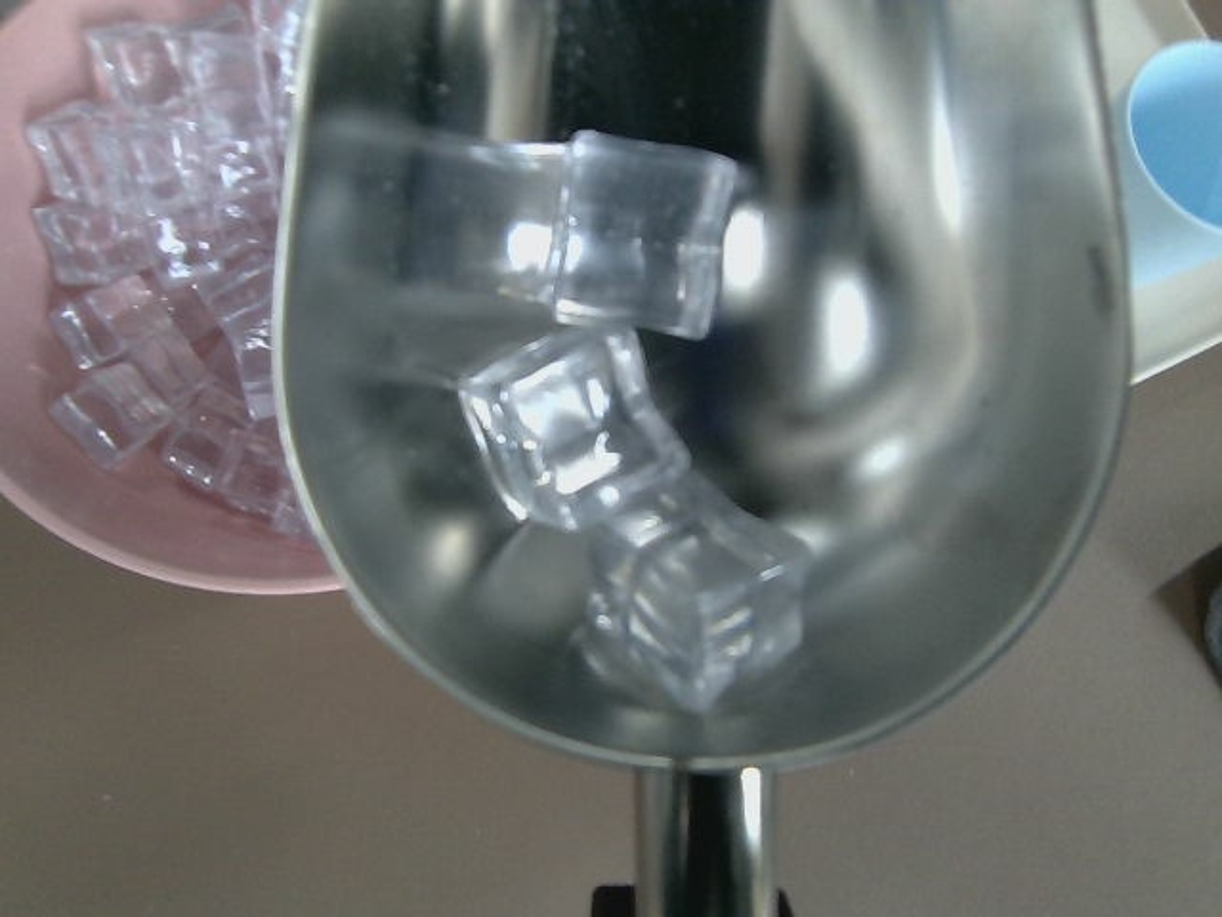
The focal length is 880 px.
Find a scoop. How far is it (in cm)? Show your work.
Position in the image: (905, 386)
Endpoints: (291, 457), (1112, 457)
Span in pixels = 1112 - 291 = 821 px
True span ~ 11.8 cm
Distance = focal length * true span / span in pixels = 880 * 11.8 / 821 = 12.6 cm
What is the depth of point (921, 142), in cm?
13.2
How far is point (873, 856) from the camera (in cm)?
32.4
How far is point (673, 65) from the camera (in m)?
0.134
